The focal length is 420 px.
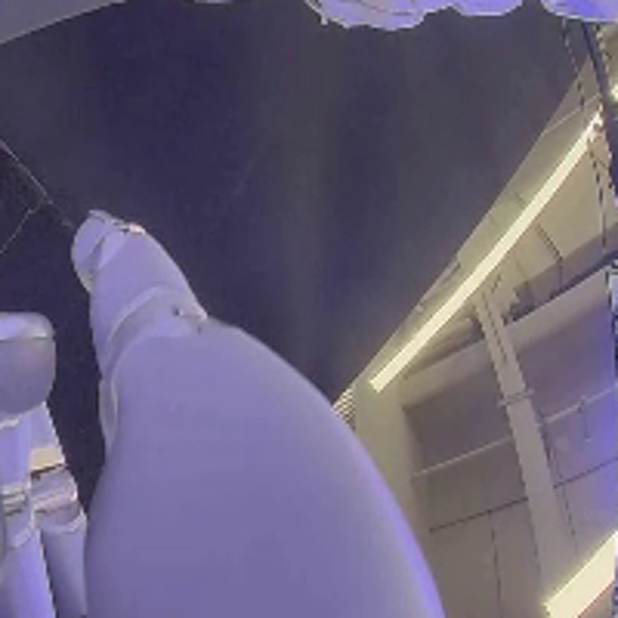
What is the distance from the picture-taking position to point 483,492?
9.023ft

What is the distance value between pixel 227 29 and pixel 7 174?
0.563 meters

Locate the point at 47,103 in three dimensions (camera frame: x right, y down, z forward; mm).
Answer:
(-547, -401, 780)

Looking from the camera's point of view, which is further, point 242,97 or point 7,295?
point 242,97

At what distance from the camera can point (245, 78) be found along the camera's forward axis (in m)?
0.946

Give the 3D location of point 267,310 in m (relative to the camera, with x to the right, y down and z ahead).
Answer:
(-0.119, 0.003, 1.223)

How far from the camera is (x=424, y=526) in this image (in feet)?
9.660

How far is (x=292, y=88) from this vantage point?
996 mm

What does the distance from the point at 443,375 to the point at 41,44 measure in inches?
115.87

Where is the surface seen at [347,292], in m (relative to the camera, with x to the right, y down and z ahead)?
(0.116, -0.041, 1.292)

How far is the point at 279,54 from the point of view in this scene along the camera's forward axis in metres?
0.953

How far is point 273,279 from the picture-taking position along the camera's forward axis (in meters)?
1.188

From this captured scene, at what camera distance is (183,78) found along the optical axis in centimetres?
89.1

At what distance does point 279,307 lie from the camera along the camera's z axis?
4.041 feet

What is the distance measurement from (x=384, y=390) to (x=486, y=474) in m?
0.846

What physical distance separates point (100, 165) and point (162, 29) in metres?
0.296

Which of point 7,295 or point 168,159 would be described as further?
point 168,159

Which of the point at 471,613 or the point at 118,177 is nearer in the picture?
the point at 118,177

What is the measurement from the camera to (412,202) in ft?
4.094

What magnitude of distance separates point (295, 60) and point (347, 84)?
0.145m

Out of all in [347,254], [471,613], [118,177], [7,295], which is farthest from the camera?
[471,613]

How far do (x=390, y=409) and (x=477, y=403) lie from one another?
0.660 meters

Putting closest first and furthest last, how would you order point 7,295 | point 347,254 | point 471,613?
point 7,295 < point 347,254 < point 471,613
